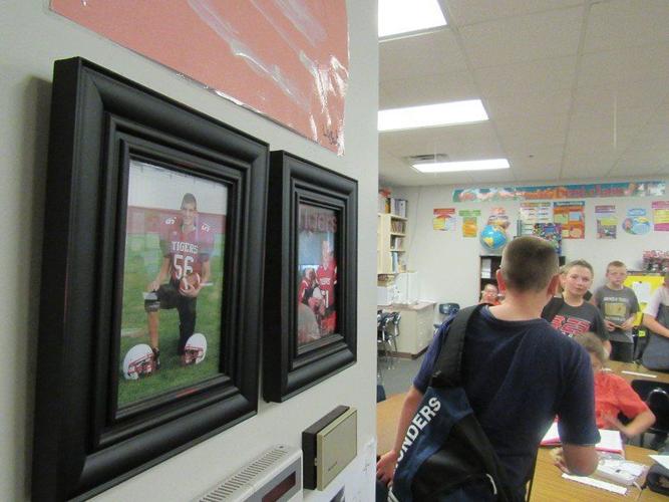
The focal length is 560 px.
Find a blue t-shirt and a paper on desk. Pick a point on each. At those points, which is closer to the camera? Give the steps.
Blue t-shirt: pixel (522, 387), depth ≈ 115.9 cm
Paper on desk: pixel (602, 446), depth ≈ 167.5 cm
Comparison: 115.9 < 167.5
Closer to the camera: blue t-shirt
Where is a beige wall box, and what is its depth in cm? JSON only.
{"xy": [329, 447], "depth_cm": 75.7}
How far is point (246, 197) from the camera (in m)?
0.605
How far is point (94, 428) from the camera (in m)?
0.460
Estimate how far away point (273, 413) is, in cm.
68.3
